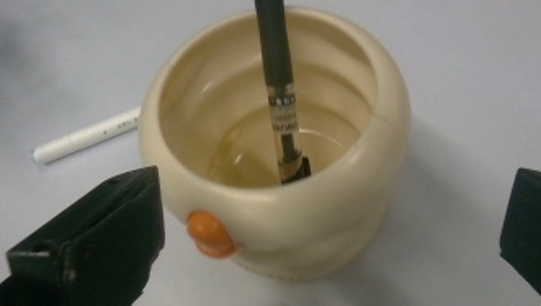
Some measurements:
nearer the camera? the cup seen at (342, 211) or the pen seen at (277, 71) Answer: The cup.
